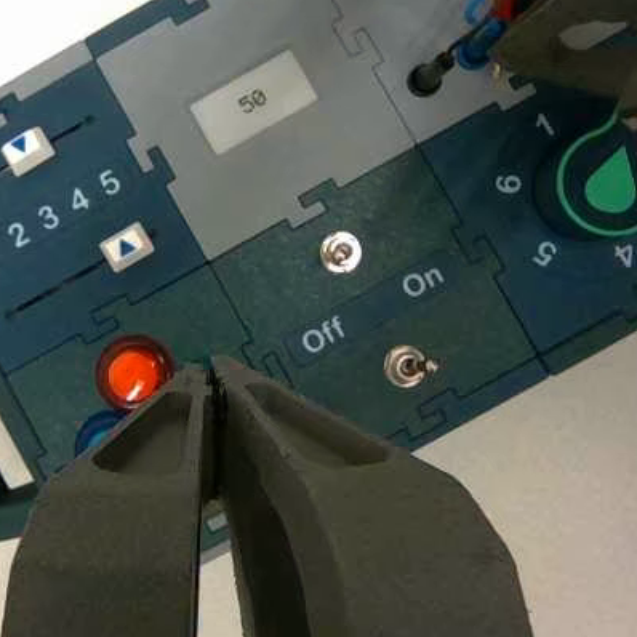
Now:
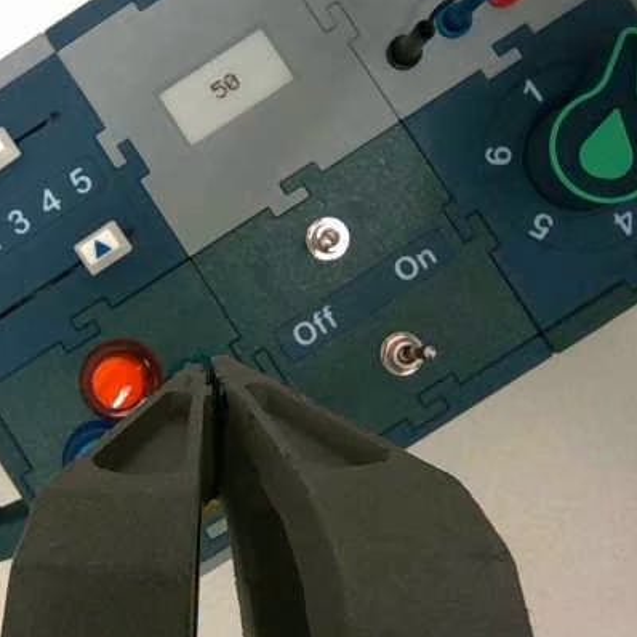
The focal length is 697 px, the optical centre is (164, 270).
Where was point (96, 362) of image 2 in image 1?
[113, 355]
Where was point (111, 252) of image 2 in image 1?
[135, 251]
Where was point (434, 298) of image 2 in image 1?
[438, 315]
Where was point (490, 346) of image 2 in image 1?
[489, 364]
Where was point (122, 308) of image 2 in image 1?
[141, 305]
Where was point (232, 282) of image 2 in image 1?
[248, 288]
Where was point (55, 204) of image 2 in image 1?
[83, 202]
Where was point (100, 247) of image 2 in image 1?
[124, 246]
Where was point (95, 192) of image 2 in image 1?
[122, 194]
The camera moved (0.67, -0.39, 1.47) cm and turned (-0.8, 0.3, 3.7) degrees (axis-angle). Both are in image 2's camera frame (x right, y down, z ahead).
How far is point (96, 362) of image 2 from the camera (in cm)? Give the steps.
In image 1: (113, 355)
Lens distortion: small
Corrected for the turn = (113, 355) rotated by (0.8, -0.3, -3.7) degrees = (115, 348)
Parallax in x = 115 - 96 = 19 px
Pixels from centre = 115 - 164 = -49 px
Depth = (focal length * move right - pixels from centre * move ahead) / parallax = (697 * 0.67 - (-49) * 1.47) / 19 = (466.99 - (-72.03)) / 19 = 539.02 / 19 = 28.4 cm
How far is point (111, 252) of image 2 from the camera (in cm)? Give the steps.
In image 1: (135, 251)
Lens distortion: small
Corrected for the turn = (135, 251) rotated by (0.8, -0.3, -3.7) degrees = (130, 243)
Parallax in x = 130 - 111 = 19 px
Pixels from centre = 130 - 164 = -34 px
Depth = (focal length * move right - pixels from centre * move ahead) / parallax = (697 * 0.67 - (-34) * 1.47) / 19 = (466.99 - (-49.98)) / 19 = 516.97 / 19 = 27.2 cm
